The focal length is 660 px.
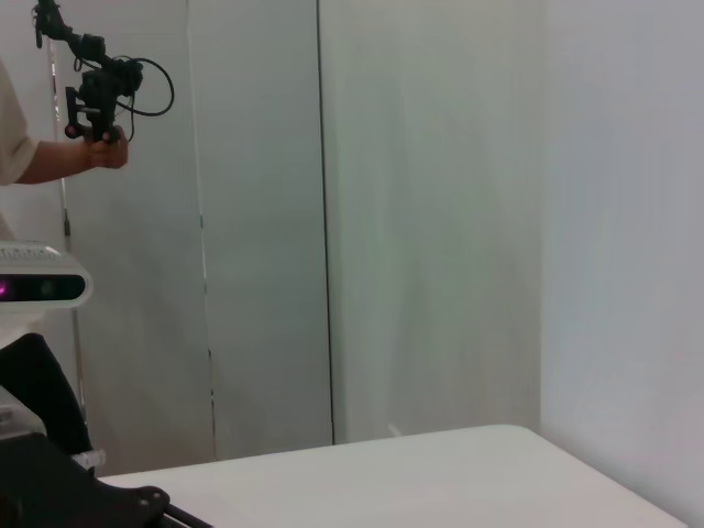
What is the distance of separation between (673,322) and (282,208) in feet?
5.46

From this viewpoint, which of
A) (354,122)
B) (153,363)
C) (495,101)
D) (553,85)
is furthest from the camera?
(153,363)

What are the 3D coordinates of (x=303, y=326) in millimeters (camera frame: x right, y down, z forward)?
(-188, 201, 2218)

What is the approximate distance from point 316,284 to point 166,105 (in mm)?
738

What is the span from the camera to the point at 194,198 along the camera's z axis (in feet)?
7.01

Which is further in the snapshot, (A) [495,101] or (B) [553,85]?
(A) [495,101]

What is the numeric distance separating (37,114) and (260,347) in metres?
0.98

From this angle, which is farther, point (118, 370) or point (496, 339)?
point (118, 370)

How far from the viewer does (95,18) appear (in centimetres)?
205.1

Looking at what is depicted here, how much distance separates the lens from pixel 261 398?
223.4 cm

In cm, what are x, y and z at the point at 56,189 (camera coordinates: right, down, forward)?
(-92.9, -23.5, 206.5)

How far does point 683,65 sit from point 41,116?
192.8 centimetres

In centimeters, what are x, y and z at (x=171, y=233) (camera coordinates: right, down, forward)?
(-60.2, -10.3, 213.6)

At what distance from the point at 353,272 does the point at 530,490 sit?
124.1 cm

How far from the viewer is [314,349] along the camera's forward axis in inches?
87.89

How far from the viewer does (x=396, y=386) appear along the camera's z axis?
160.1 cm

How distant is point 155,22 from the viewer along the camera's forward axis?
208.2 centimetres

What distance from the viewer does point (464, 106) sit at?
111.8 centimetres

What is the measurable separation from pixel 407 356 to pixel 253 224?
34.13 inches

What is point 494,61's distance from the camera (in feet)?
3.29

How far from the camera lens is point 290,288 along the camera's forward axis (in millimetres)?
2199

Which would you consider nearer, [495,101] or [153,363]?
[495,101]

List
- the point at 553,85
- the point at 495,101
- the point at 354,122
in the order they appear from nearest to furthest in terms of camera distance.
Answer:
the point at 553,85 < the point at 495,101 < the point at 354,122
